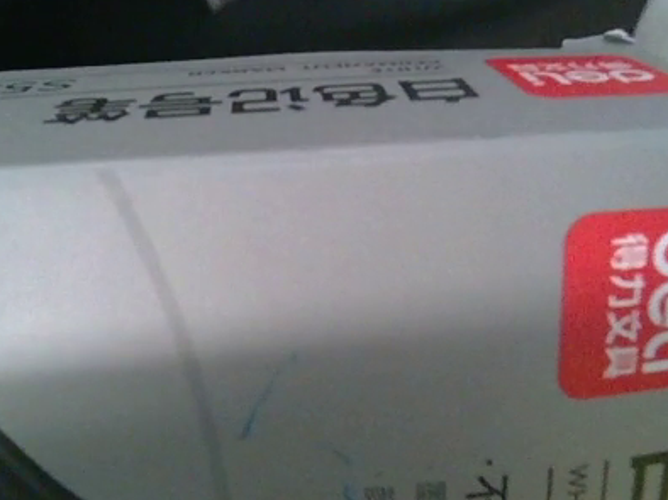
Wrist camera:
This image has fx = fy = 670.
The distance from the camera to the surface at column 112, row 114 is 60 millimetres.
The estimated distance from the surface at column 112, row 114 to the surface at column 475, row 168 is 33 millimetres.
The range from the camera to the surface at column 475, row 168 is 52 millimetres.
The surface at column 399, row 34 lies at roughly 325 millimetres from the camera.
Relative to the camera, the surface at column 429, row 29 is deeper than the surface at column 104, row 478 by 262 millimetres.
